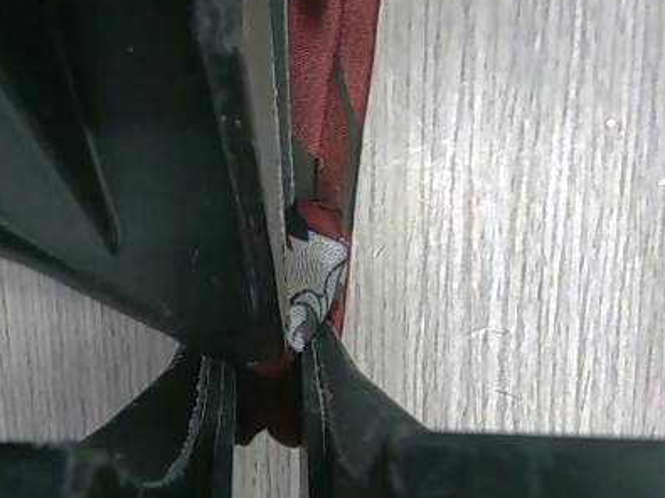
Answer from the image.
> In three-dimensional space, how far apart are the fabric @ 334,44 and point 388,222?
Around 4.2 centimetres.
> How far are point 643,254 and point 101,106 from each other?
Around 13.6 centimetres.
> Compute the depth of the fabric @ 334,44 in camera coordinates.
Around 14.0 centimetres.
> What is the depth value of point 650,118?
Around 15.4 centimetres.
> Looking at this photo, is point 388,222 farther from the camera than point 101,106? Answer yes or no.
Yes.
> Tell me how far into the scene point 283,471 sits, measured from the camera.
Around 16.4 centimetres.
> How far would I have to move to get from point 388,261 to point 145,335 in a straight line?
Around 6.1 centimetres.
